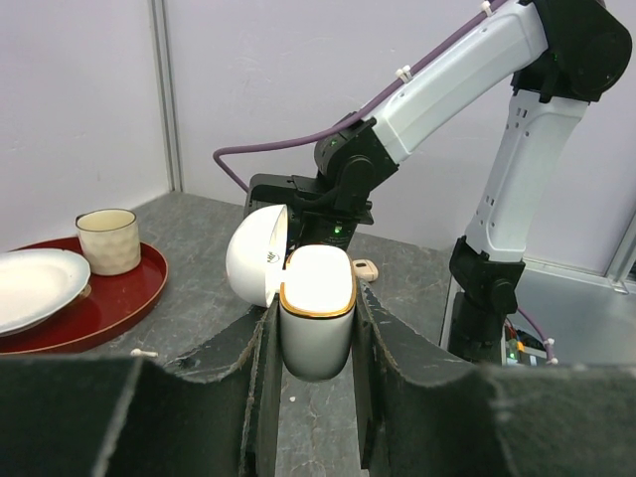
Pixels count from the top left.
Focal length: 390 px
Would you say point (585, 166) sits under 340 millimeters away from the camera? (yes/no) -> no
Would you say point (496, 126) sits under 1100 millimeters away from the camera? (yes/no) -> yes
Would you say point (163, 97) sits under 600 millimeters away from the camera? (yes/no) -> no
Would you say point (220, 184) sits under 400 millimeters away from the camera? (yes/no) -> no
